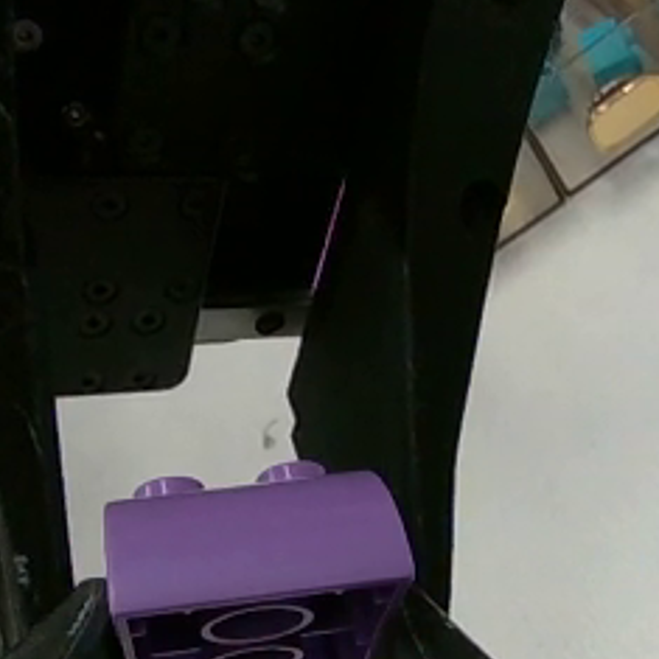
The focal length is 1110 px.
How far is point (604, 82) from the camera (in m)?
0.502
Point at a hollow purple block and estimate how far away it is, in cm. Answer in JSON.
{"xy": [253, 595], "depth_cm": 11.4}
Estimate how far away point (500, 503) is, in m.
0.469
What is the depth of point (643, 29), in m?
0.484
